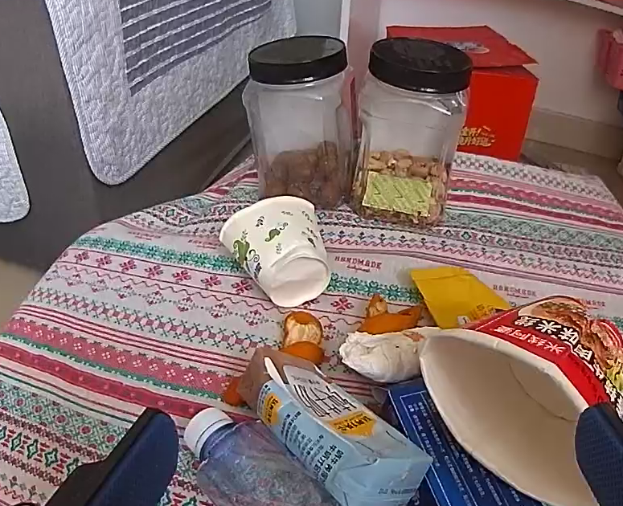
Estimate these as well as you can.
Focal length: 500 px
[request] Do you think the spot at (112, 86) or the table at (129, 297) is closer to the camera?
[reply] The table at (129, 297).
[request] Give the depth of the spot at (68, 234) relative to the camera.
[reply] 68 centimeters.
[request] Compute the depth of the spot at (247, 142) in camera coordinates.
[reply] 110 centimeters.
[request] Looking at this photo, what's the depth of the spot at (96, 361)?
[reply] 35 centimeters.
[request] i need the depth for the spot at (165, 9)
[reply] 65 centimeters.
